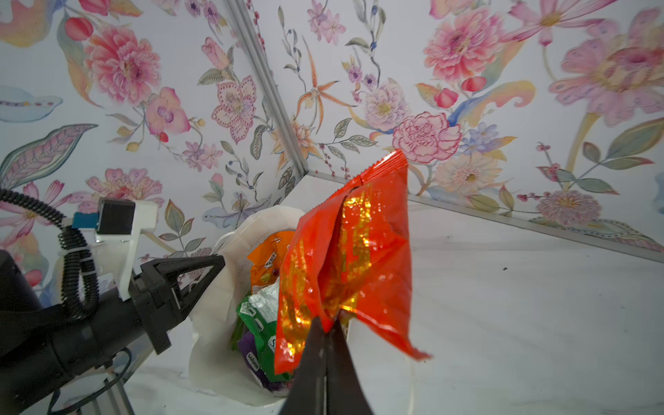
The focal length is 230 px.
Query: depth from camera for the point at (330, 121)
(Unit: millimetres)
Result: 676 millimetres
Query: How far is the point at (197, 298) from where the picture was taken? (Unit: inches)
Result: 11.3 inches
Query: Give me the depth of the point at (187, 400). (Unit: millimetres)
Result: 464 millimetres
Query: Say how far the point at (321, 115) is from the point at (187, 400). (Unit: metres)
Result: 0.697 metres
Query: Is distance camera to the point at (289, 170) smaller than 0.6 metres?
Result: no
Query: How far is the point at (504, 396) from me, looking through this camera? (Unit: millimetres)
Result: 342 millimetres
